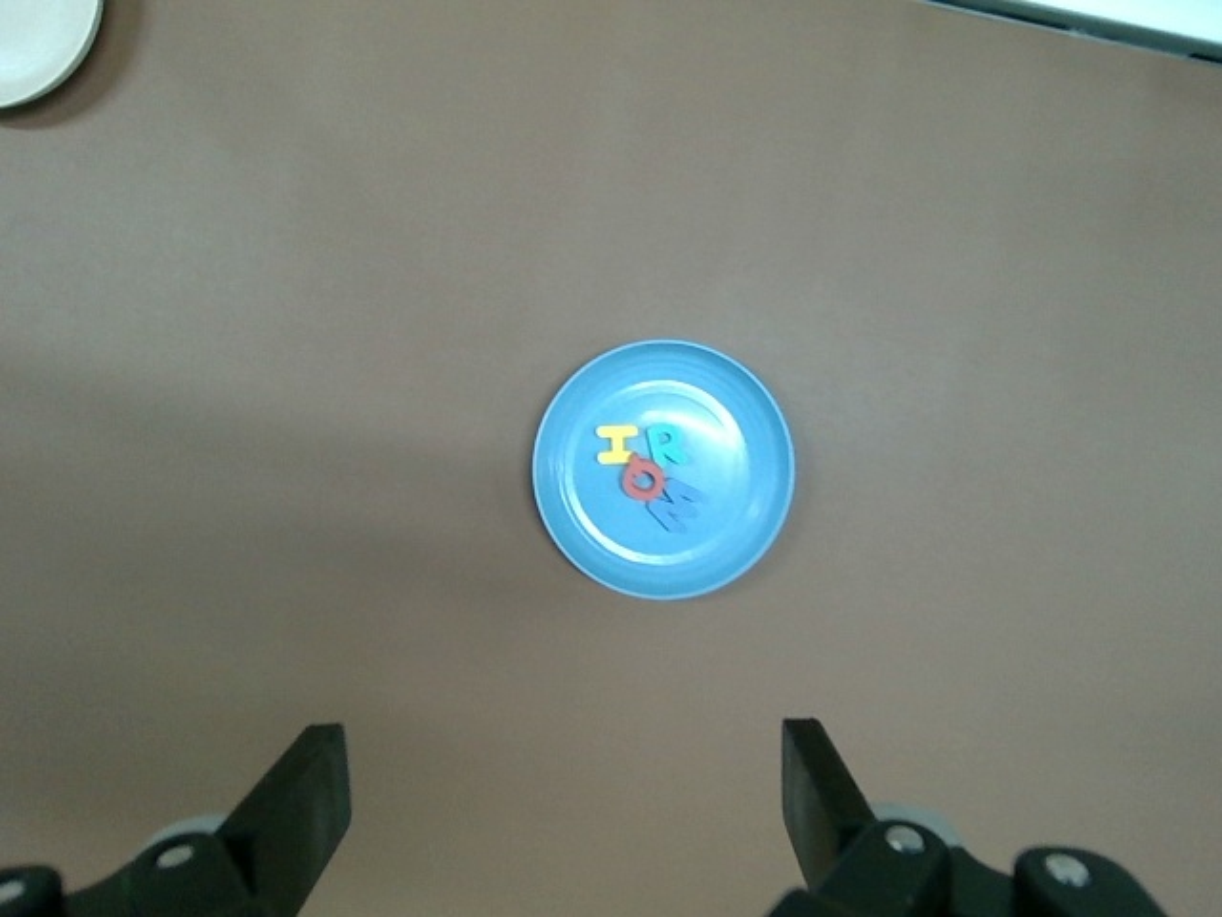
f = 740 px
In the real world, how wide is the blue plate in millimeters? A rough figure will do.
~196 millimetres
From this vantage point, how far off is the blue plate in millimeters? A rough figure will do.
~573 millimetres
